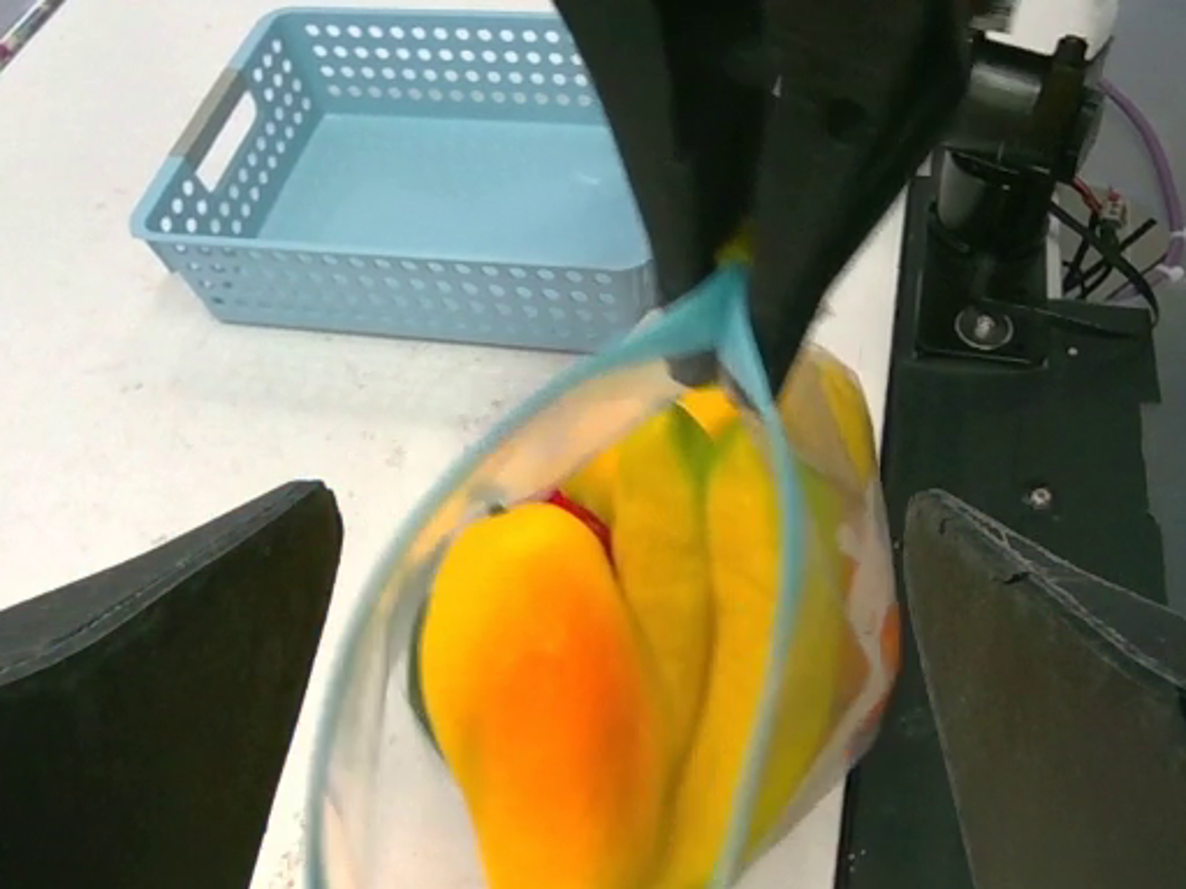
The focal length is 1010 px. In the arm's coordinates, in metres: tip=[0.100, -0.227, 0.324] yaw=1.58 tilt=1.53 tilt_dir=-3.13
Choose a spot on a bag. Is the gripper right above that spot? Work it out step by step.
Bag: pixel (612, 674)
Spot straight below the gripper: (657, 723)
Offset right in the image ≈ -0.010 m
Offset up in the image ≈ 0.009 m
Image right, in the arm's axes = (cos(yaw), sin(yaw)) = (cos(1.58), sin(1.58)) = (-0.009, 1.000)
Image up, in the arm's axes = (-sin(yaw), cos(yaw)) = (-1.000, -0.009)
Move = offset right × image right + offset up × image up = -0.010 × (-0.009, 1.000) + 0.009 × (-1.000, -0.009) = (-0.009, -0.010) m
New position = tip + move = (0.100, -0.227) + (-0.009, -0.010) = (0.091, -0.237) m
Distance to move = √((-0.009)² + (-0.010)²) = 0.013 m
Lined up (within 0.02 m)? 0.013 < 0.02, so yes
